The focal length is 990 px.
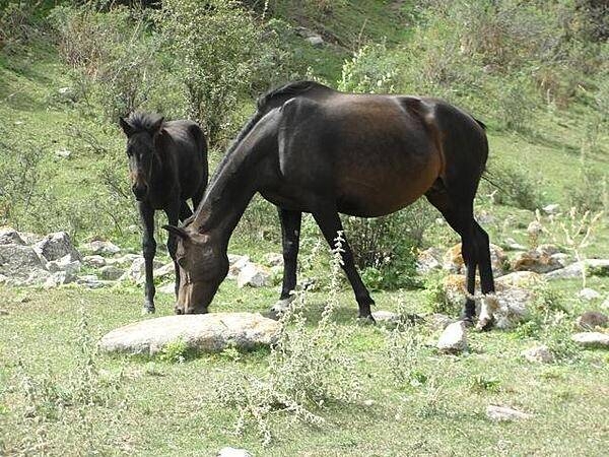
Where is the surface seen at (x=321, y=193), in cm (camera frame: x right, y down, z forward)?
(17, -36, 1023)

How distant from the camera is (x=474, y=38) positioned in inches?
1410

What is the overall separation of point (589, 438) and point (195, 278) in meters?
4.51

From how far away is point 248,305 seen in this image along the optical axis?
11.8 m

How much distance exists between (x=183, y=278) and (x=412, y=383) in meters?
3.13

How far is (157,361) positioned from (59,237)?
20.9 feet

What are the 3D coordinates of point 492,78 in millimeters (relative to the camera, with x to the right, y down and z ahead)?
(6326, -5030, 33250)

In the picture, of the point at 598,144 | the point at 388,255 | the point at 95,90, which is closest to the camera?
the point at 388,255

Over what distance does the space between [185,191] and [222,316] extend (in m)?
4.32

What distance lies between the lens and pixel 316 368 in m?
6.91

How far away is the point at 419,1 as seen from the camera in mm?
40406

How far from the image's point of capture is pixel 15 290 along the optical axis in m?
11.9

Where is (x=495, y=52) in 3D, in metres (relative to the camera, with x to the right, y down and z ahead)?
(7.00, -6.44, 36.22)

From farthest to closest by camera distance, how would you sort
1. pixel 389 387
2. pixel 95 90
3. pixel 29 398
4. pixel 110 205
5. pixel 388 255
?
pixel 95 90, pixel 110 205, pixel 388 255, pixel 389 387, pixel 29 398

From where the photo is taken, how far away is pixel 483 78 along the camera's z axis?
3266 centimetres

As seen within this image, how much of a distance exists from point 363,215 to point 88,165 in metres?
10.5

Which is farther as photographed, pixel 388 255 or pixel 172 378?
pixel 388 255

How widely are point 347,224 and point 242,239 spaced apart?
3.61 m

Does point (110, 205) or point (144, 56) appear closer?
point (110, 205)

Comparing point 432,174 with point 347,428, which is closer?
point 347,428

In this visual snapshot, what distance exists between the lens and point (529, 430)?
259 inches

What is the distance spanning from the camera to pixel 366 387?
7520 mm

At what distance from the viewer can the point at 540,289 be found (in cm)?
1014
